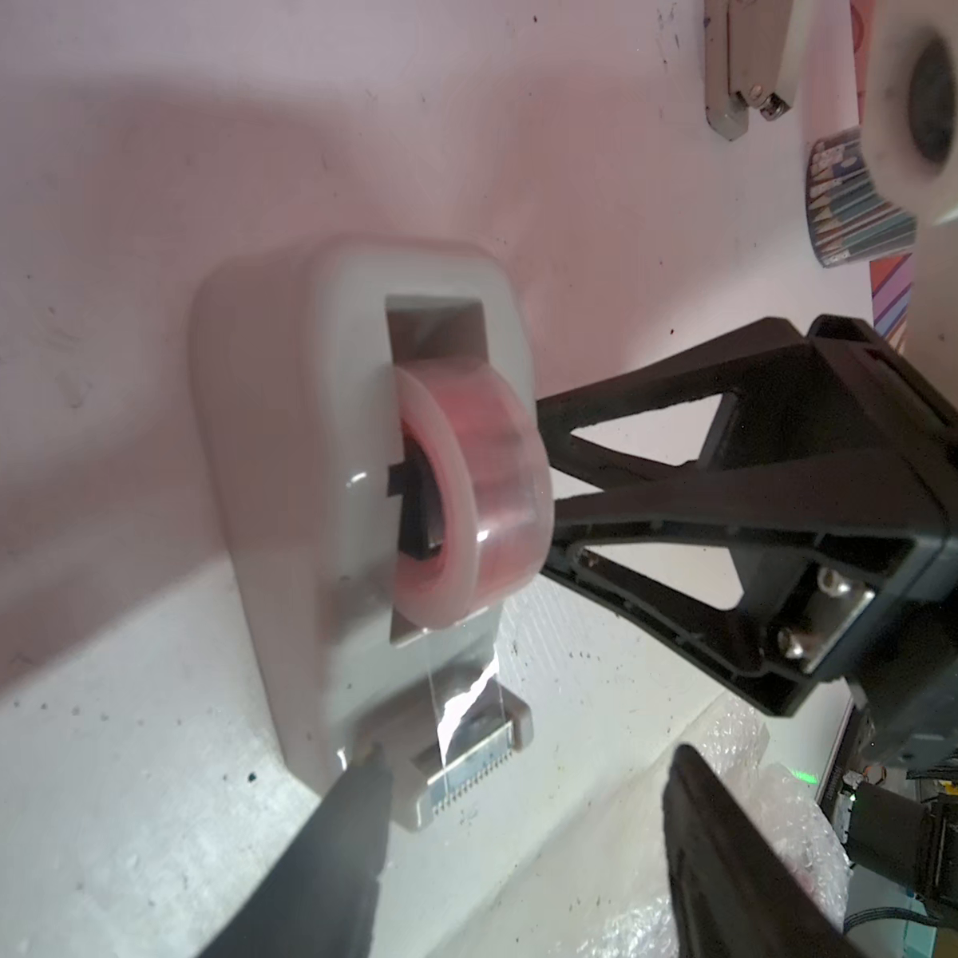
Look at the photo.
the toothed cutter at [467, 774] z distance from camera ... 12 cm
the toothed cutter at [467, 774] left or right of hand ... left
